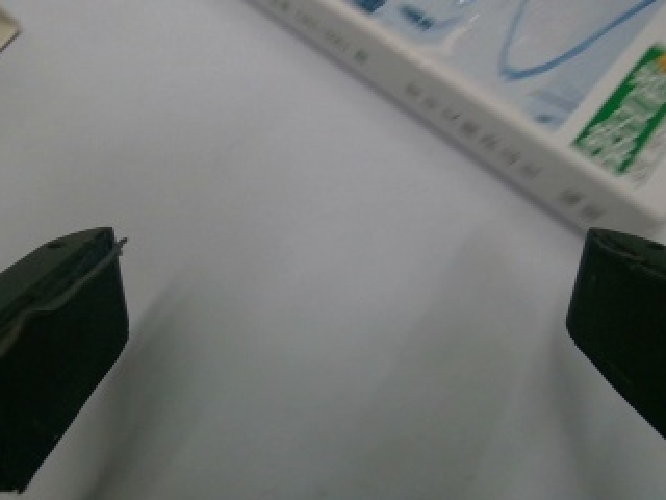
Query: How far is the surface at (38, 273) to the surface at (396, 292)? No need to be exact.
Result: Roughly 8 cm.
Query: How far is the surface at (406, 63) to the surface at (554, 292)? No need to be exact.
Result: Roughly 7 cm.
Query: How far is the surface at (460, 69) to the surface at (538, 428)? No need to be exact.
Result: Roughly 9 cm.
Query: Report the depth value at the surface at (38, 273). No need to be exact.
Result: Roughly 6 cm.
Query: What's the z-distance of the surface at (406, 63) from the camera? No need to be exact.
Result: Roughly 12 cm.
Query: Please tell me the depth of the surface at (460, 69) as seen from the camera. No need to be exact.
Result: Roughly 12 cm.
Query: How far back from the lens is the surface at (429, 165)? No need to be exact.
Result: Roughly 13 cm.
